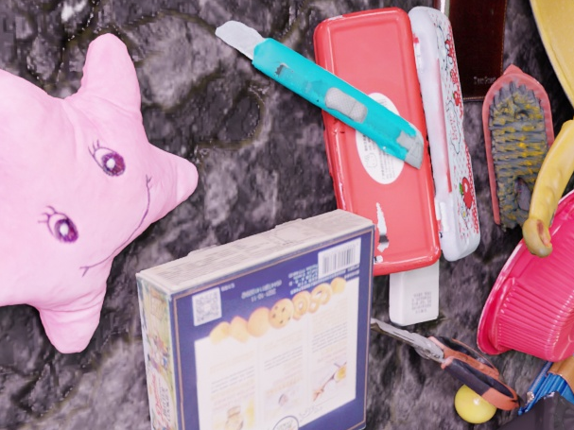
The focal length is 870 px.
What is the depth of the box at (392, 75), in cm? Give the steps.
Endpoints: (375, 8), (416, 268)
Actual size ~ 20.8 cm
Size in pixels = sqrt((416 - 375)**2 + (268 - 8)**2) = 263 px
Distance from the camera = focal length * actual size / size in pixels = 870 * 20.8 / 263 = 68.8 cm
